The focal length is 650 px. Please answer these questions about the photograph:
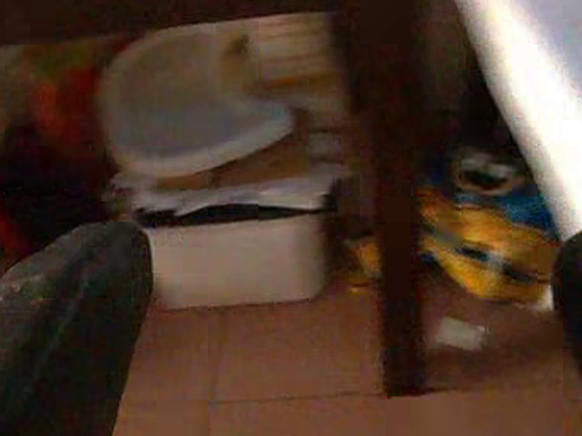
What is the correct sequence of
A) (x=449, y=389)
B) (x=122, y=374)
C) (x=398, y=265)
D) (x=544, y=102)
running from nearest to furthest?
(x=122, y=374) → (x=544, y=102) → (x=398, y=265) → (x=449, y=389)

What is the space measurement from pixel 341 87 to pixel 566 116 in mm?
877

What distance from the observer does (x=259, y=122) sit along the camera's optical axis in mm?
1019

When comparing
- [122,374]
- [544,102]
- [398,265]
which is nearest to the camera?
[122,374]

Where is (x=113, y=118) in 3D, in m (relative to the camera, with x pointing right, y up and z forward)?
(-0.298, 0.169, 1.105)

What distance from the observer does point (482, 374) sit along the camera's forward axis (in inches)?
37.27

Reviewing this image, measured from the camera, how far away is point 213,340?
1069 mm

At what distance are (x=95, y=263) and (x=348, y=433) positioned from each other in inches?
34.93

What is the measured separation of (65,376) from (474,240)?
884 mm

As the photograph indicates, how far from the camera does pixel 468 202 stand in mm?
930

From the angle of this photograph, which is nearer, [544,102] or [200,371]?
[544,102]

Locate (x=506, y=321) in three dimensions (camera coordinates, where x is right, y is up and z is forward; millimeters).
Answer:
(341, -163, 1011)

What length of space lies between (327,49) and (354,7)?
1.711 ft

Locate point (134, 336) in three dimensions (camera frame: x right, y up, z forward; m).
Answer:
(-0.023, -0.018, 0.098)

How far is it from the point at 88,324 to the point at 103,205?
1248 millimetres

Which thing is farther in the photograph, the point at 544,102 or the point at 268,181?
the point at 268,181

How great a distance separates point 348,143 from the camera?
1002 mm

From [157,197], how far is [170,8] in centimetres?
44.9

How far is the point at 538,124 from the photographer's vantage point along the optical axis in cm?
25.0

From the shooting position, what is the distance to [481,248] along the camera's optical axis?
902mm

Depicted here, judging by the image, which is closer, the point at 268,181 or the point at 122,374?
the point at 122,374

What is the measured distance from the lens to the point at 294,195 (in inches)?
37.33

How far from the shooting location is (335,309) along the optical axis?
1.079m
